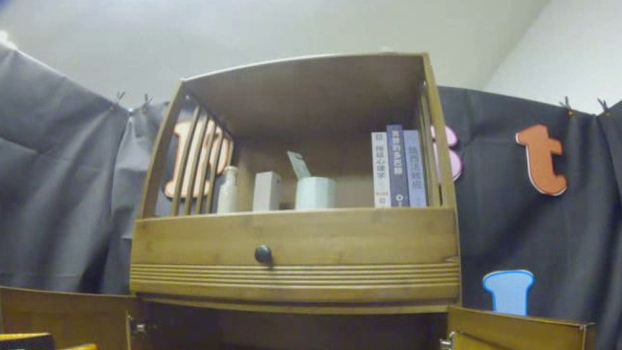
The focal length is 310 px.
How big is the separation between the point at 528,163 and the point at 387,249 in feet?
2.124

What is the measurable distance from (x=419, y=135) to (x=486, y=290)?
1.433ft

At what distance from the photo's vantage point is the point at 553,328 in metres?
0.111

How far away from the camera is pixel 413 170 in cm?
56.2

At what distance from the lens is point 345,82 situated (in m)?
0.624

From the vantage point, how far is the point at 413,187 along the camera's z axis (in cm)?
54.0

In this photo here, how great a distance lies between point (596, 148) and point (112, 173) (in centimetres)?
144.1

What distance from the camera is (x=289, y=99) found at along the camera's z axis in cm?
68.6

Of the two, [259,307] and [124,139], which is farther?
[124,139]

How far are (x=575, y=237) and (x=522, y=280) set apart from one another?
0.220m

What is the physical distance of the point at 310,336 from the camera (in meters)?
0.514

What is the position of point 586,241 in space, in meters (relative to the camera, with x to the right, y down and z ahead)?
(0.712, 0.144, 0.545)

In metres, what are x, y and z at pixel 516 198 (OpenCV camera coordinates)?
(0.523, 0.040, 0.663)

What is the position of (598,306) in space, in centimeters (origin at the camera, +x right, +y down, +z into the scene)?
(72.3, 32.0, 44.5)

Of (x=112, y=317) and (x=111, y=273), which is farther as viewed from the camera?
(x=111, y=273)

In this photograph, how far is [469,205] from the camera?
0.691m

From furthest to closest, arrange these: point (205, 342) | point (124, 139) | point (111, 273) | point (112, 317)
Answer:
point (124, 139)
point (111, 273)
point (205, 342)
point (112, 317)

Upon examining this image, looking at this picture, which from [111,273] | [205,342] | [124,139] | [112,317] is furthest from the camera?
[124,139]

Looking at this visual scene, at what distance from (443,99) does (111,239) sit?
3.467ft

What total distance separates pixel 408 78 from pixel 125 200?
2.477ft

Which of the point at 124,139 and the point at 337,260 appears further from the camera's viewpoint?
the point at 124,139

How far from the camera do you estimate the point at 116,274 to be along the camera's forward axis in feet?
2.051

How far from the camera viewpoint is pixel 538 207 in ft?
2.089
